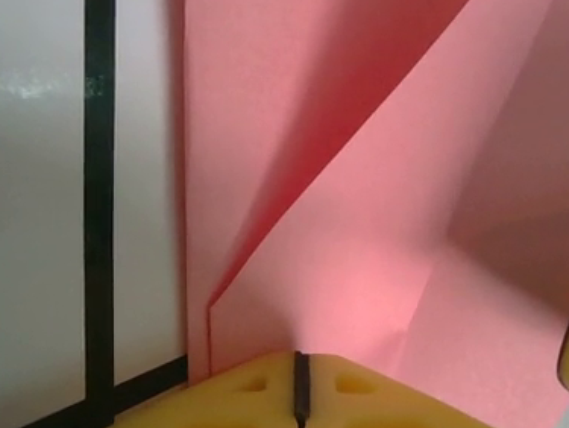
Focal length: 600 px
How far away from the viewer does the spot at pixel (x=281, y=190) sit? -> 8.7 cm
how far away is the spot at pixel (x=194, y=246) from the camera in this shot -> 8.0 cm
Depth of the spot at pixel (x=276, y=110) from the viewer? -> 8.4 cm
